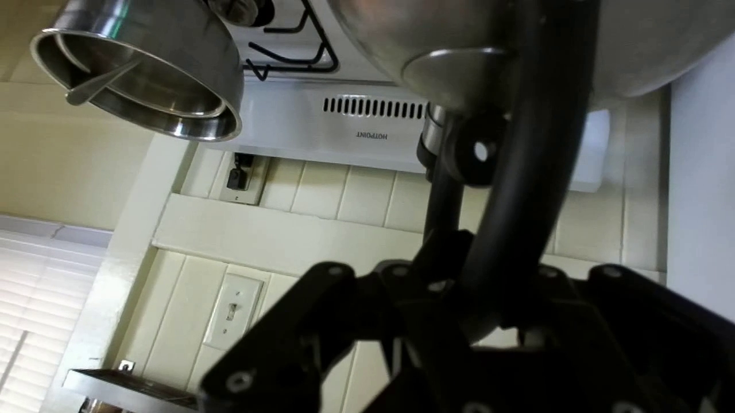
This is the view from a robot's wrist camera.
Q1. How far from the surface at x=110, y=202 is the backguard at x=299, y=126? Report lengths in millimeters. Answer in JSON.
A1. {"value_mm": 564}

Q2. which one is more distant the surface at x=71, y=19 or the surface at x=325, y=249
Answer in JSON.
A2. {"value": "surface at x=325, y=249"}

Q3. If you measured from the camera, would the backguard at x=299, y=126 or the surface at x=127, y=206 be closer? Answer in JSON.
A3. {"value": "backguard at x=299, y=126"}

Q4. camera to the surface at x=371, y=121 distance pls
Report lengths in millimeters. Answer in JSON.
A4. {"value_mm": 596}

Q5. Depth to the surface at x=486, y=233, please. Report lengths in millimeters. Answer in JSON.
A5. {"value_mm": 110}

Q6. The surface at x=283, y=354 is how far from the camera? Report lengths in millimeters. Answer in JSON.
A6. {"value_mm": 91}

